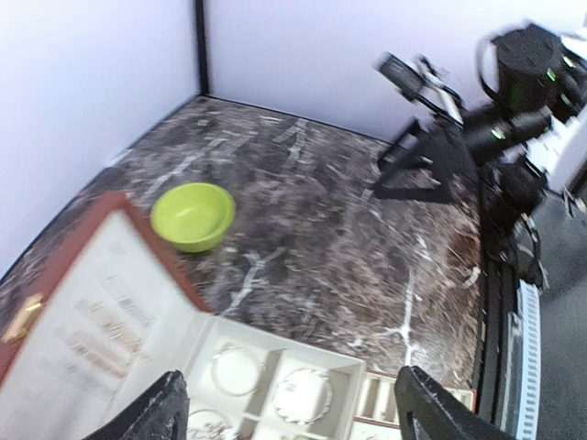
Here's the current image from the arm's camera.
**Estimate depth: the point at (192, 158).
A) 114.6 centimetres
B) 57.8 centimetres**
B

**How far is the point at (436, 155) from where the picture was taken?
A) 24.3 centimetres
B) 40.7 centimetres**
A

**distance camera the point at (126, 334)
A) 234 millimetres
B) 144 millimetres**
A

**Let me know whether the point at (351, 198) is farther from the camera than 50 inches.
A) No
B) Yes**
A

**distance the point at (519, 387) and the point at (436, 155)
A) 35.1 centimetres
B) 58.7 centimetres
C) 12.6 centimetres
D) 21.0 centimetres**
A

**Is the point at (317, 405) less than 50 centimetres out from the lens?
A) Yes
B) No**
A

